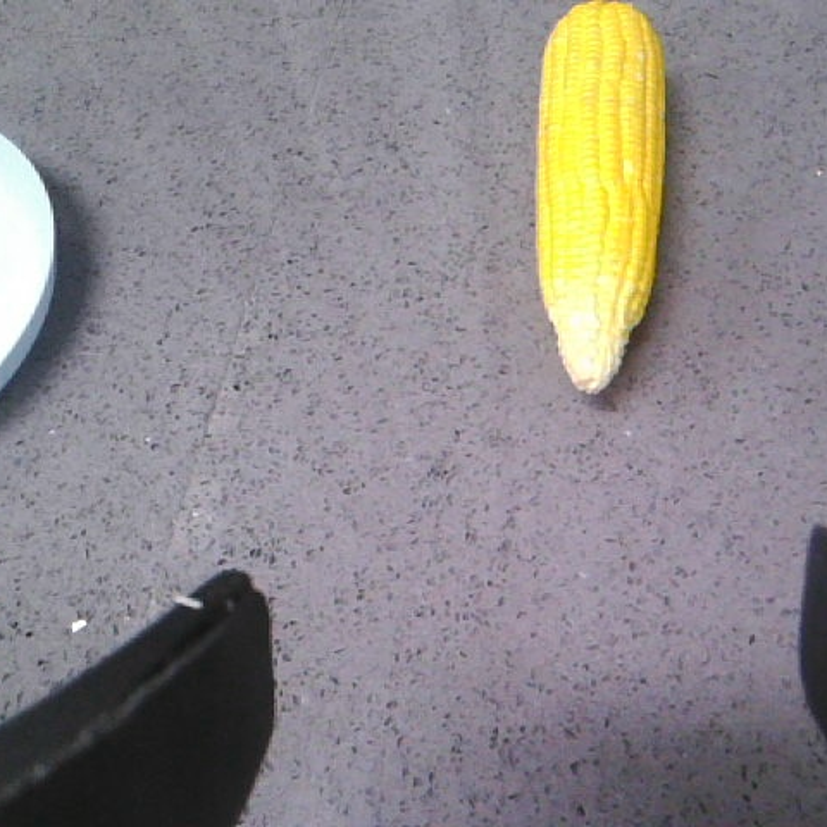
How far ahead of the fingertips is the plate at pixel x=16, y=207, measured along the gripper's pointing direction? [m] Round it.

About 0.25 metres.

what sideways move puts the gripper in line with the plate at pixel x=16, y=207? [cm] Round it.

Left 21 centimetres.

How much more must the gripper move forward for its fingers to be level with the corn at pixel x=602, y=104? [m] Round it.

About 0.24 metres.

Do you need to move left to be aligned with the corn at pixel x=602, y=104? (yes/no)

No.

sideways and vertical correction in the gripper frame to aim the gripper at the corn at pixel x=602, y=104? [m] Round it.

Right 0.02 metres / up 0.06 metres.

